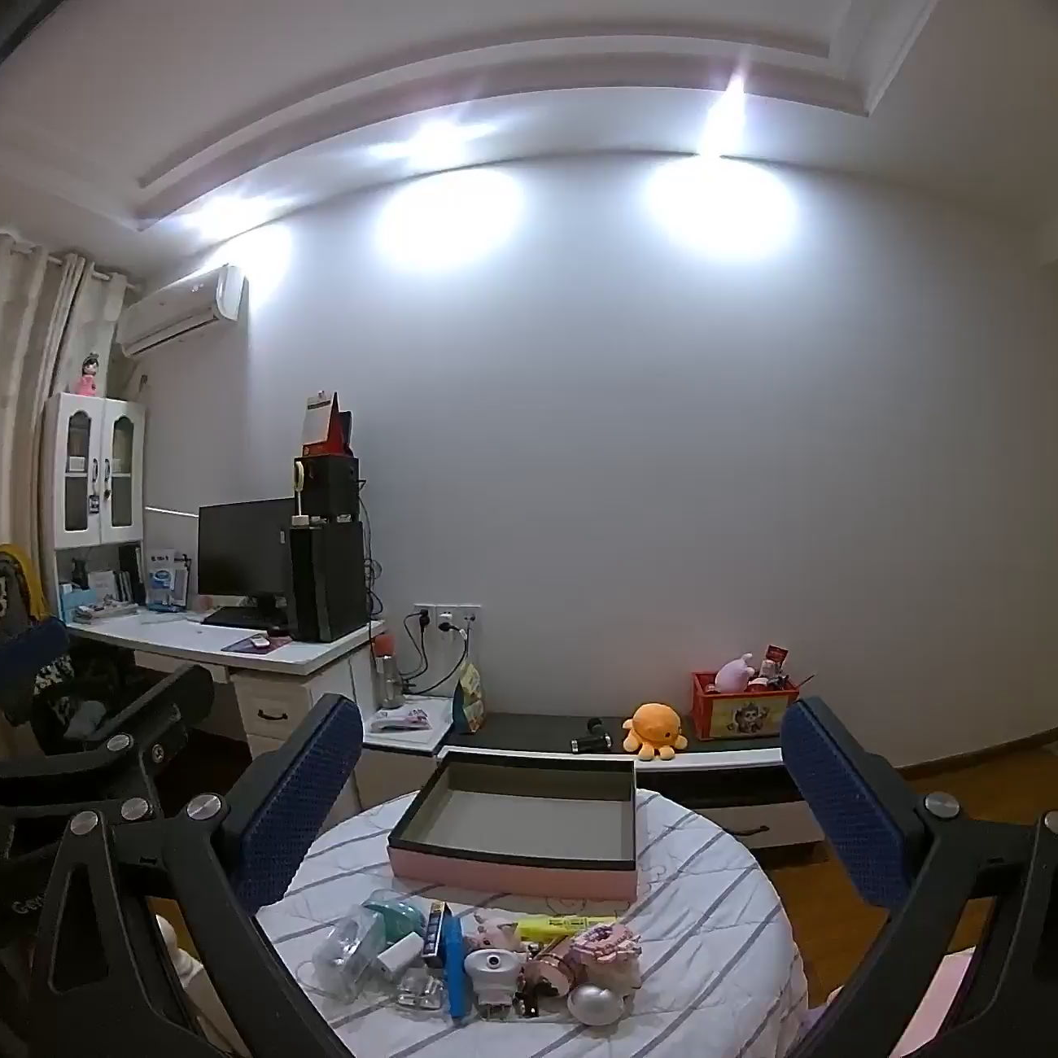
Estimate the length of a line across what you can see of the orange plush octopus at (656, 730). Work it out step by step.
Real size ~ 15.2 cm
Opposite edges: (628, 732), (681, 730)
Apparent size = sqrt((681 - 628)**2 + (732 - 730)**2) = 53 px
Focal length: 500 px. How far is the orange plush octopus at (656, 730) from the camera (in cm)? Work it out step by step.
Distance = focal length * real size / apparent size = 500 * 15.2 / 53 = 143.4 cm
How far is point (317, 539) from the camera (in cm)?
136.9
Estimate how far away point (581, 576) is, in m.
1.626
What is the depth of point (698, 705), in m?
1.471
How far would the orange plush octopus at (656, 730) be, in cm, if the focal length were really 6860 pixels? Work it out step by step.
Distance = focal length * real size / apparent size = 6860 * 15.2 / 53 = 1967.4 cm
